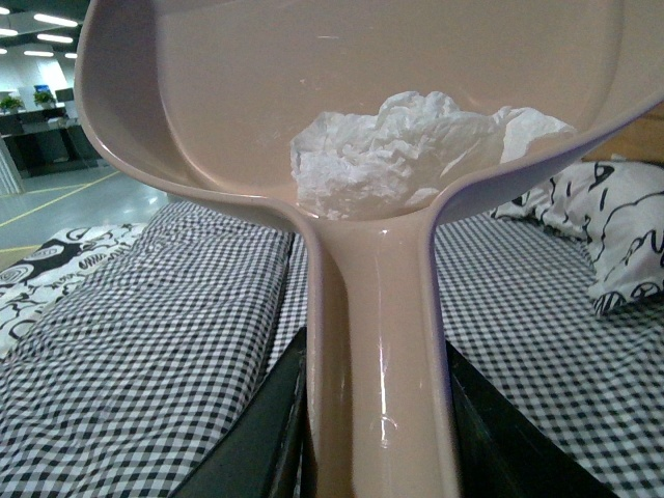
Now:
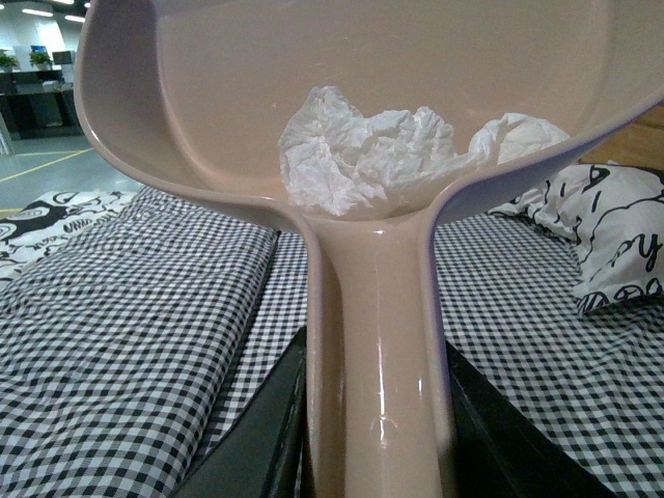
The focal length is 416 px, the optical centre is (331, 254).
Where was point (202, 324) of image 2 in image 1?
[223, 353]
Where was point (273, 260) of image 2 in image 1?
[286, 282]
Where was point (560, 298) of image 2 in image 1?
[576, 299]
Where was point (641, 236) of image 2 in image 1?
[652, 232]
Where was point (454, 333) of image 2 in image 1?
[473, 343]
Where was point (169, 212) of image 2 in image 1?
[180, 241]
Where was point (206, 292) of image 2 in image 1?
[224, 320]
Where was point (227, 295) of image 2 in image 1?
[244, 322]
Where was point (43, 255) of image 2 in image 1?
[61, 294]
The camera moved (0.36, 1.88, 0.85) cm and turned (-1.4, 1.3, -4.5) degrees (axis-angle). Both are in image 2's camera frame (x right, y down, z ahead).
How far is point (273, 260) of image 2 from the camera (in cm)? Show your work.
In image 1: (286, 282)
Lens distortion: small
Without the rotation = (286, 282) rotated by (1.4, -1.3, 4.5) degrees = (275, 268)
Shift in y = 268 - 260 = 8 px, too small to triangulate
Depth: about 99.9 cm
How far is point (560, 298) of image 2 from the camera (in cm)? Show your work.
In image 1: (576, 299)
Lens distortion: small
Without the rotation = (576, 299) rotated by (1.4, -1.3, 4.5) degrees = (559, 307)
Shift in y = 307 - 298 = 9 px, too small to triangulate
Depth: about 78.9 cm
